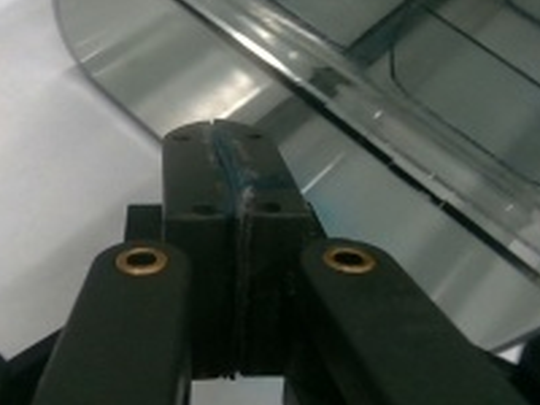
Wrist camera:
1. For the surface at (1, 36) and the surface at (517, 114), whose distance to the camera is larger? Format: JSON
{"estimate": "surface at (517, 114)"}
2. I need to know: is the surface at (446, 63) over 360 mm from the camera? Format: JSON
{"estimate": false}
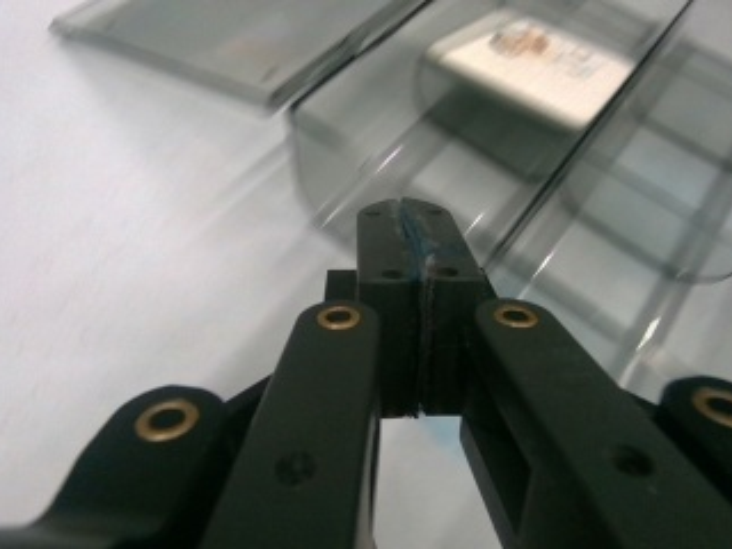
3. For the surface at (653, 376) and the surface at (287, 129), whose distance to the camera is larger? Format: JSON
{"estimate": "surface at (287, 129)"}
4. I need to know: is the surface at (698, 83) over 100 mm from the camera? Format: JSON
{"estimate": true}
